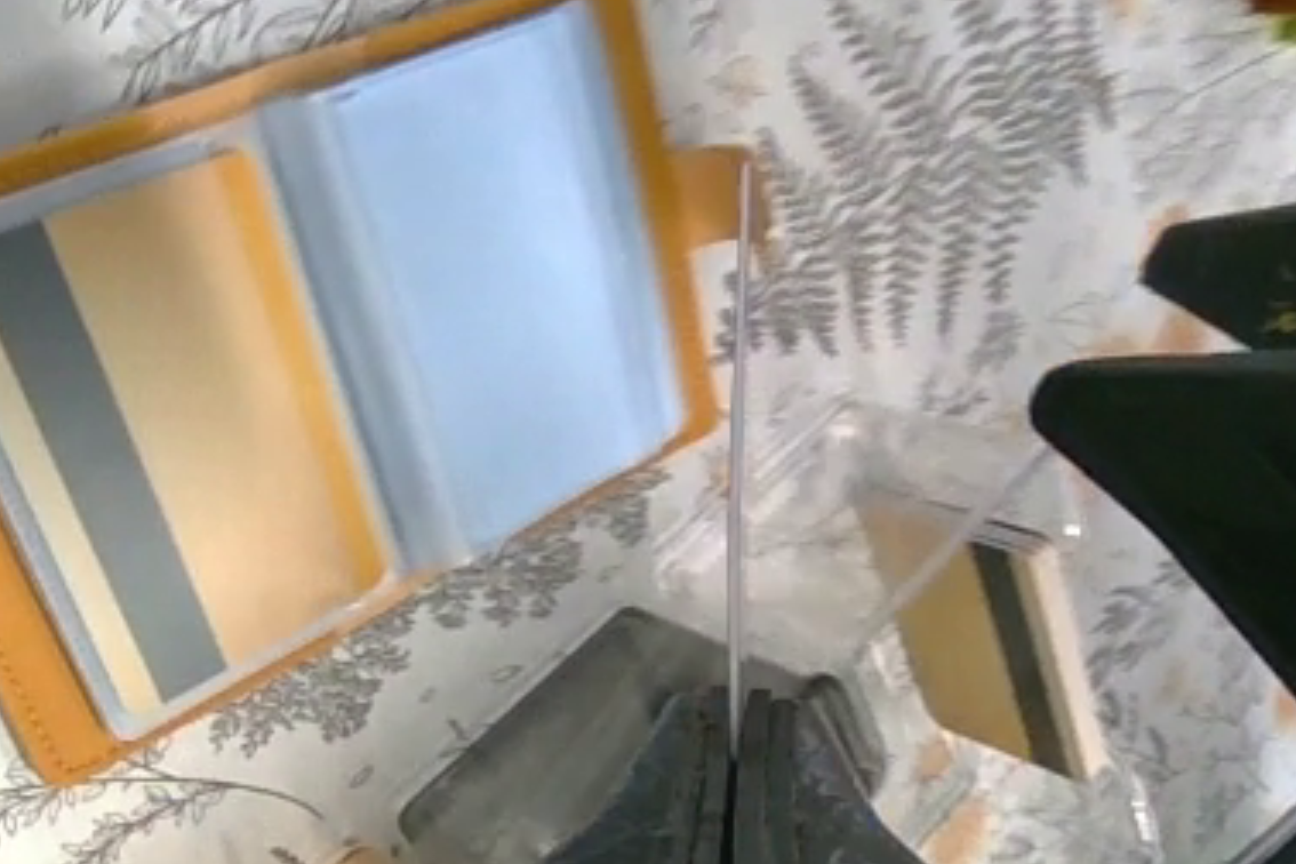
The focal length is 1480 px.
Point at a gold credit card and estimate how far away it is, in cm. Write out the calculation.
Pixel: (125, 320)
Edge pixels: (82, 199), (243, 670)
Size in the image = sqrt((243 - 82)**2 + (670 - 199)**2) = 498 px
Real size ~ 8.7 cm
Depth = focal length * real size / size in the image = 1480 * 8.7 / 498 = 25.9 cm
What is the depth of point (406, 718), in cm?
31.1
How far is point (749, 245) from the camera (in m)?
0.336
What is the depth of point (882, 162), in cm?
36.2
